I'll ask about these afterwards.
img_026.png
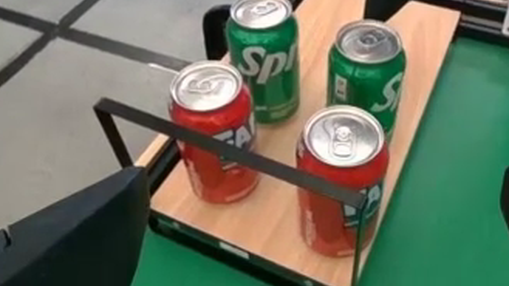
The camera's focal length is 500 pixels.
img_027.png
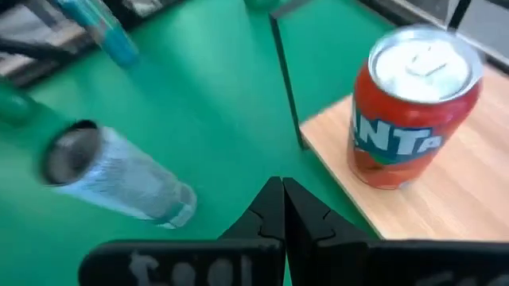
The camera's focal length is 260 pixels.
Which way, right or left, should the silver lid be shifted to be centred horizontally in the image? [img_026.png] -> left
